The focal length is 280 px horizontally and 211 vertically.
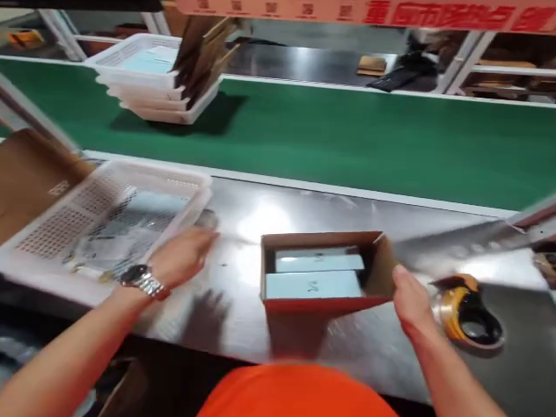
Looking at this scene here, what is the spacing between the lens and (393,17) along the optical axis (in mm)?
314

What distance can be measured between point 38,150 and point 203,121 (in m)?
0.684

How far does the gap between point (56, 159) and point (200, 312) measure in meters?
0.609

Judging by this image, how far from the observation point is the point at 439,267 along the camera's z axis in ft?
2.626

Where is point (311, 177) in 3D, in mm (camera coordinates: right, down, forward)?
(154, -195, 1249)

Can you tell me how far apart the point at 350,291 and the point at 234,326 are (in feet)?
1.002

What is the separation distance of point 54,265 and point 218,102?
990 mm

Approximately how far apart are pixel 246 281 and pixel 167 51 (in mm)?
1142

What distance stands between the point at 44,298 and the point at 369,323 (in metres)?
0.882

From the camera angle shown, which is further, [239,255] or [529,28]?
[239,255]

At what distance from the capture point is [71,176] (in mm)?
704

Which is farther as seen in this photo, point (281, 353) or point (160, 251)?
point (281, 353)

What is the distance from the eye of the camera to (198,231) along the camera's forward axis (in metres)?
0.520

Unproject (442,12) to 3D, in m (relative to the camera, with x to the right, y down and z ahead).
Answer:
(0.208, -0.326, 0.300)

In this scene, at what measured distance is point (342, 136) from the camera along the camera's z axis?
1.240 m

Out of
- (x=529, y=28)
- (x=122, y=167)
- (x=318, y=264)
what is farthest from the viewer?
(x=122, y=167)

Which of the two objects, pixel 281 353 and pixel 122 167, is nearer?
pixel 281 353

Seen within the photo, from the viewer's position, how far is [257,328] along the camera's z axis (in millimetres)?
698

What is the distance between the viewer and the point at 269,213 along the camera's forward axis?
0.932 meters

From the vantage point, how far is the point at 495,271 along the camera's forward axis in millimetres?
797

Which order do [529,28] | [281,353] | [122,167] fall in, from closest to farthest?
[529,28], [281,353], [122,167]

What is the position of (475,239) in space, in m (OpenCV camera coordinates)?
(0.594, 0.114, 0.871)

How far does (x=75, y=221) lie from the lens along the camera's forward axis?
2.377ft
